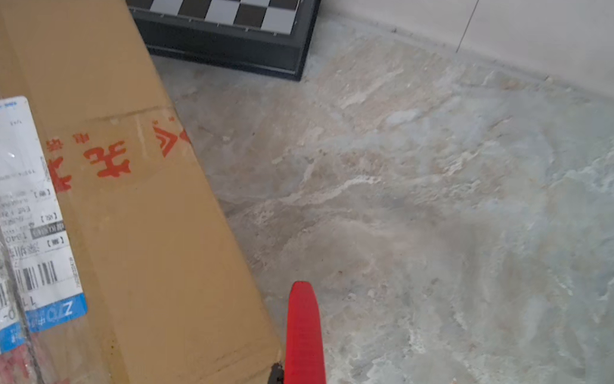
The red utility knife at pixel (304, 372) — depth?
10.8 centimeters
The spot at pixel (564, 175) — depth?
38.5 centimeters
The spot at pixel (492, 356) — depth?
30.3 centimeters
